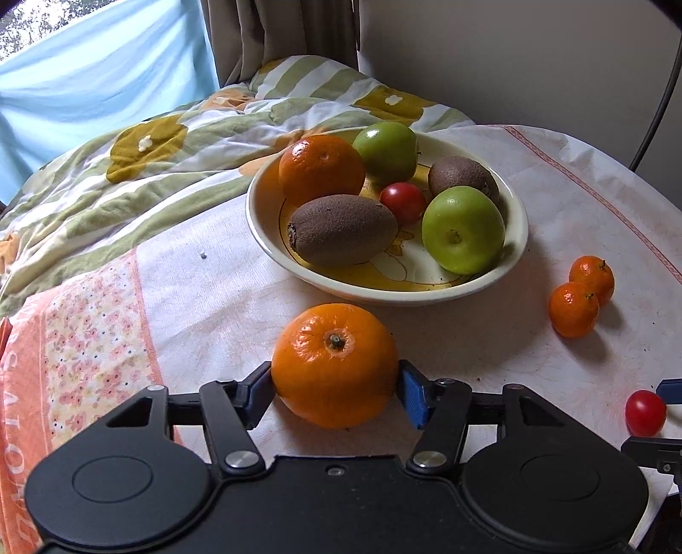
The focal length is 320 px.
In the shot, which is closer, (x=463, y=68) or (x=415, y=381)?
(x=415, y=381)

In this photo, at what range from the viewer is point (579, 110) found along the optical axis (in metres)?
0.541

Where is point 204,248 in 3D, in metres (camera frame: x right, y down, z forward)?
(-0.102, -0.037, 0.229)

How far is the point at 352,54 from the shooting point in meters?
1.100

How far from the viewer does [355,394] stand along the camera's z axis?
118mm

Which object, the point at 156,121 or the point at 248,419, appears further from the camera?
the point at 156,121

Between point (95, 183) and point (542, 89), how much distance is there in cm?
124.5

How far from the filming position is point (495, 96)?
755 millimetres

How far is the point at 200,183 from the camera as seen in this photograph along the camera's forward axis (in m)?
0.571

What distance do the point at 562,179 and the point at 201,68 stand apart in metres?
1.379

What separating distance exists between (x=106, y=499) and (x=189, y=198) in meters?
0.601

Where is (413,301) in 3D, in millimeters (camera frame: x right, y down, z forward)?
(38, 3, 152)

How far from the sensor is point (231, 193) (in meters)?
0.545

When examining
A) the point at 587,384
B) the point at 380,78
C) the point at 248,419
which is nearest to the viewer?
the point at 248,419

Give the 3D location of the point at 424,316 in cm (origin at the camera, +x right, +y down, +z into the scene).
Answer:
(5.3, 1.2, 18.7)

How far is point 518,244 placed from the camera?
0.570ft

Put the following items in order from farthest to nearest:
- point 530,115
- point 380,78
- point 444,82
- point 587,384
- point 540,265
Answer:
point 380,78 > point 444,82 > point 530,115 > point 540,265 > point 587,384

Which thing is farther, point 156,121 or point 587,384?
point 156,121

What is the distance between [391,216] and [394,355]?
0.094 m

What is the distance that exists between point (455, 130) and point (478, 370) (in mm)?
317

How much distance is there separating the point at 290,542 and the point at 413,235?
207 millimetres

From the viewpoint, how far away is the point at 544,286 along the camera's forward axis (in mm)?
197

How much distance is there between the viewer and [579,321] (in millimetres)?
153
